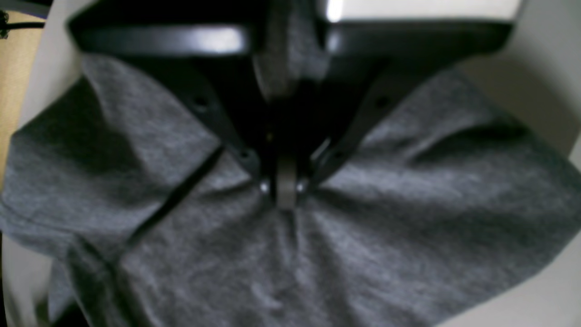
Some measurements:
Query: Let me know the depth of the point at x=35, y=141.
Result: 11.9 centimetres or so.
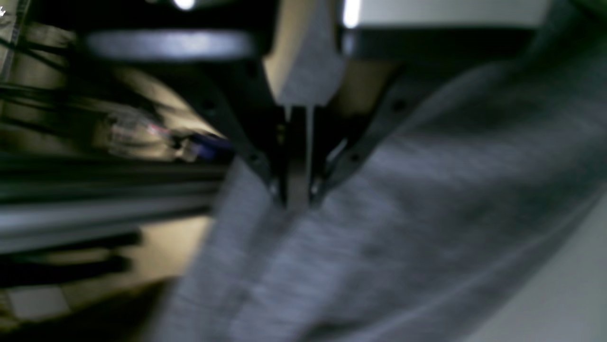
Query: Let me know the depth of the point at x=155, y=35.
Result: 4.4 centimetres or so.
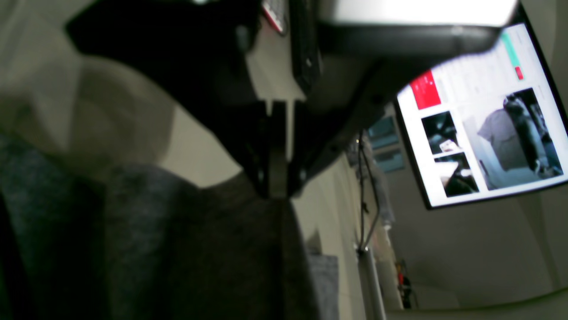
Query: Let me know the depth of the point at x=537, y=176.
Result: 50.3 centimetres or so.
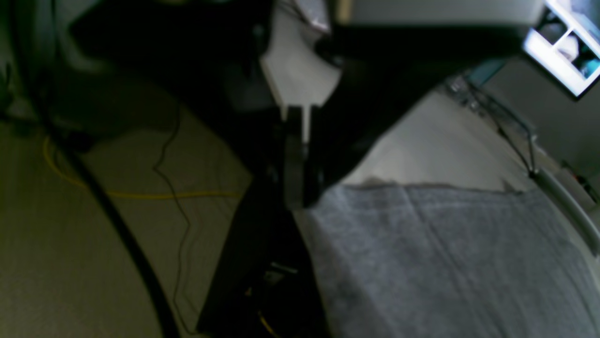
Query: Let me know the depth of the point at x=557, y=182.
Result: 55.9 centimetres or so.
